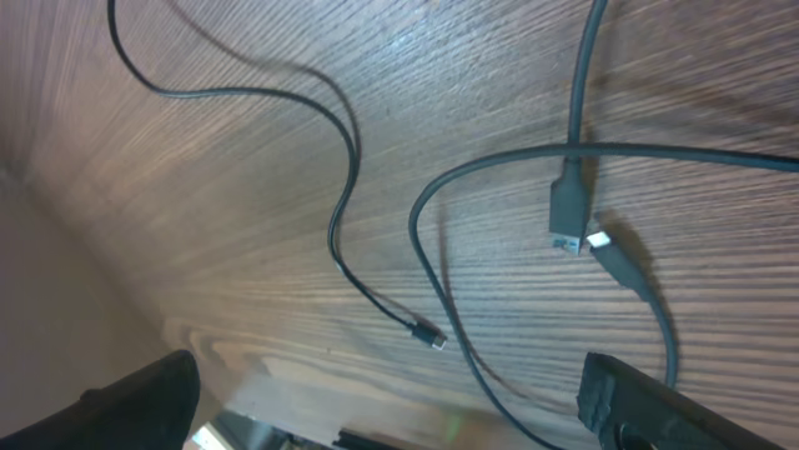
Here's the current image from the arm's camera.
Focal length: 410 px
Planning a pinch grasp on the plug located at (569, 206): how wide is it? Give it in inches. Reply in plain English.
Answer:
It's about 0.6 inches across.
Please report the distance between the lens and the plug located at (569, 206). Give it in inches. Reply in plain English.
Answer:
It's 6.6 inches away.
